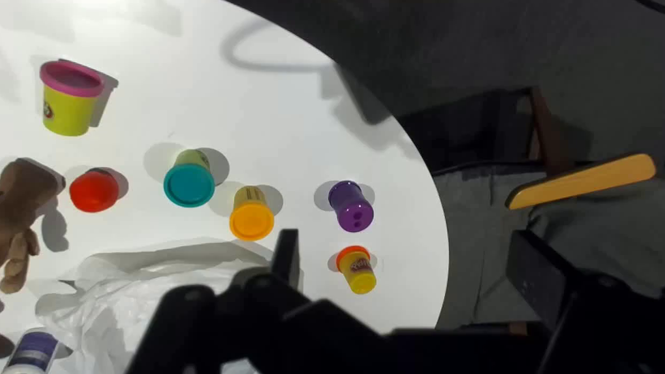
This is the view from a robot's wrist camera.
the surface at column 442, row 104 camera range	137cm
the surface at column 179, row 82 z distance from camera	41cm
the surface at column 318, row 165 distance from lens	49cm
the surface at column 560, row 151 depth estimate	98cm
